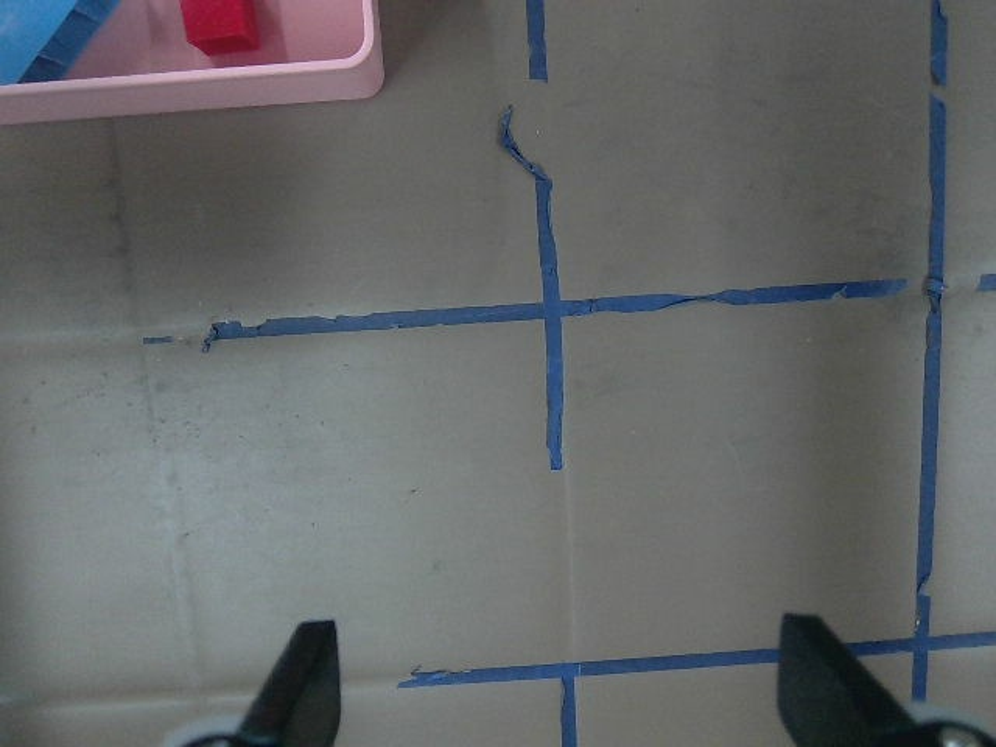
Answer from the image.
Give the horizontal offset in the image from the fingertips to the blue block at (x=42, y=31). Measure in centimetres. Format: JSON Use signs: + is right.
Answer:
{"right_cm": -25.6}
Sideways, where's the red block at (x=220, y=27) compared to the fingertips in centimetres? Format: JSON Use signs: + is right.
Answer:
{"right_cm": -16.3}
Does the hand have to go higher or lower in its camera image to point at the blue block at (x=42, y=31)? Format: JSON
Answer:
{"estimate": "up"}
